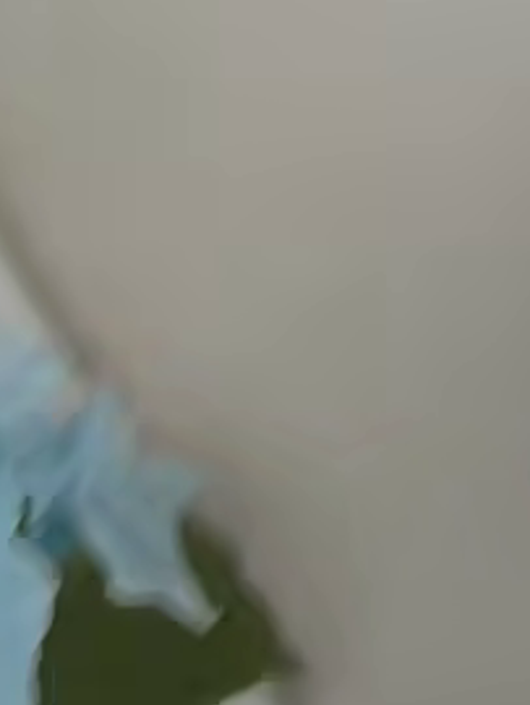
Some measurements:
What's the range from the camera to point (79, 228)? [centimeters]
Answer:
The distance from the camera to point (79, 228) is 33.6cm.
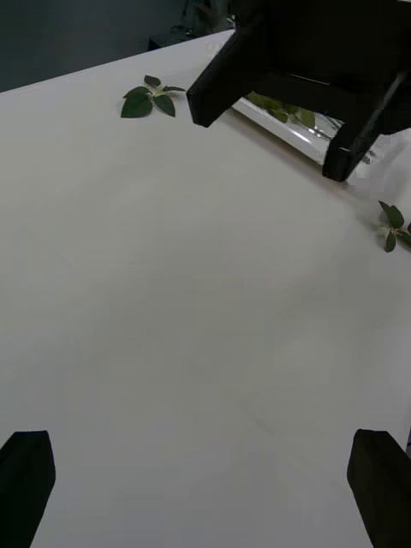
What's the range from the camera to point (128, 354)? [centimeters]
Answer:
The distance from the camera to point (128, 354) is 33.9cm.
